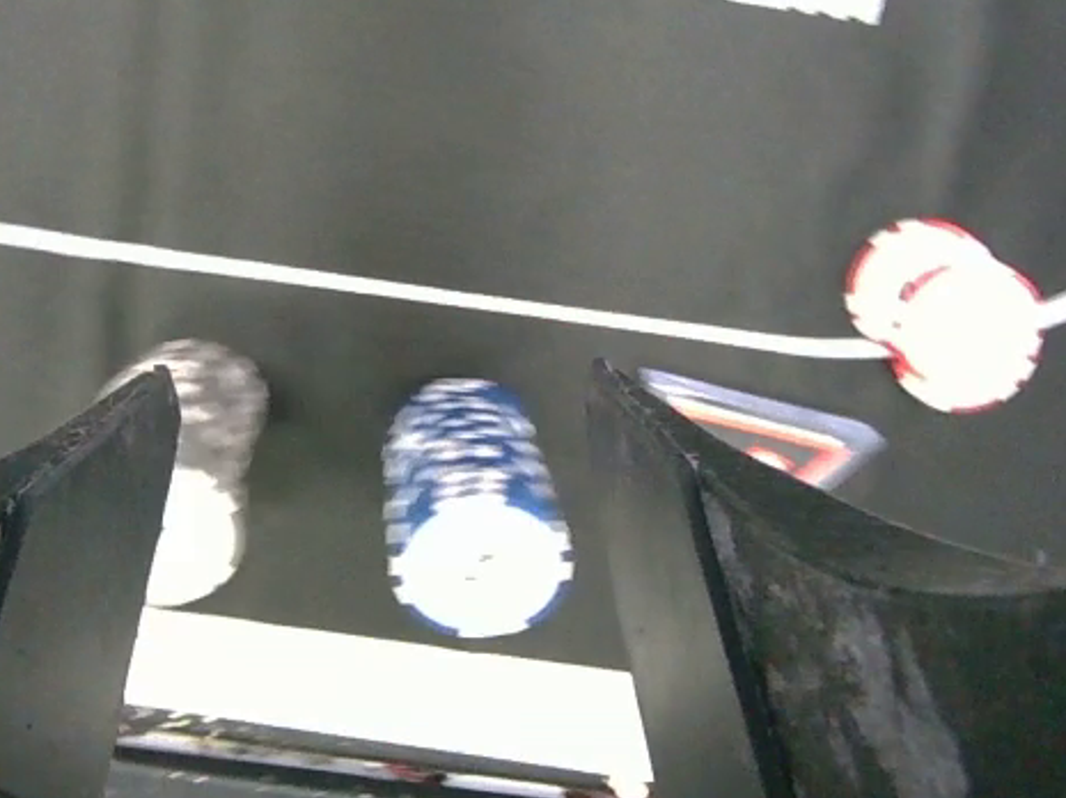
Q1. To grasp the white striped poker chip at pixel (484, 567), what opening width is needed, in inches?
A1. 1.5

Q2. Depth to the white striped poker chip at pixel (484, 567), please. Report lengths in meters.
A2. 0.213

